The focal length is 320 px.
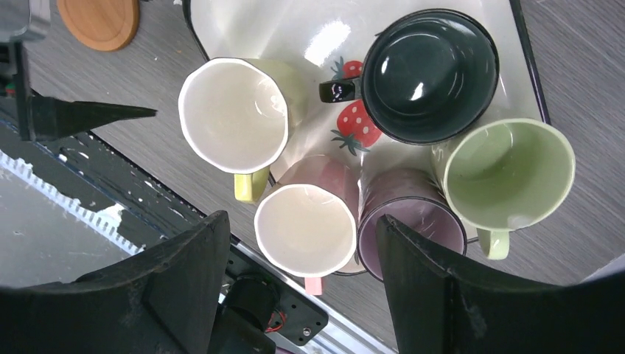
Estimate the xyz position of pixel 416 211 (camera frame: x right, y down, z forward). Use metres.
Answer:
(0.089, 0.025, 0.262)

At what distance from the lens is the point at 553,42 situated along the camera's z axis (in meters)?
0.270

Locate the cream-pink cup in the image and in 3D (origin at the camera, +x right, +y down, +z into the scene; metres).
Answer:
(305, 229), at (-0.003, 0.041, 0.266)

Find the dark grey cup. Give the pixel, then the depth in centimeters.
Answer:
(432, 74), 28.9 centimeters

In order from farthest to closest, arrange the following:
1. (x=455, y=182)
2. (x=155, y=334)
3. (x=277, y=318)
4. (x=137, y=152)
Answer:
(x=277, y=318) → (x=137, y=152) → (x=455, y=182) → (x=155, y=334)

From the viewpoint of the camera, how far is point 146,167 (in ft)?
1.287

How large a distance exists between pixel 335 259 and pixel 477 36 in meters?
0.189

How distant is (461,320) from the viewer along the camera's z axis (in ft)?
0.220

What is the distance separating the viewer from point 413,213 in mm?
260

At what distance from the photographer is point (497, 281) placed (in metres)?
0.071

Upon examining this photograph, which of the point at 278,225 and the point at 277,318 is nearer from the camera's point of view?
the point at 278,225

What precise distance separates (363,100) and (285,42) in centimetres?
12.4

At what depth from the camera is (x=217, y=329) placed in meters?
0.297

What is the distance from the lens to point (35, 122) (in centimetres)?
15.7

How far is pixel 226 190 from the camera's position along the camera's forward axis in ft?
1.256

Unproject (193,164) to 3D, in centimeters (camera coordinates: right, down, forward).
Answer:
(-13.7, -1.9, 37.8)

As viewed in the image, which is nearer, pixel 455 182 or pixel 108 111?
pixel 108 111

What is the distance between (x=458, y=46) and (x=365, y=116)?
3.93 inches

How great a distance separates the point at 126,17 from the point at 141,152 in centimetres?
14.8
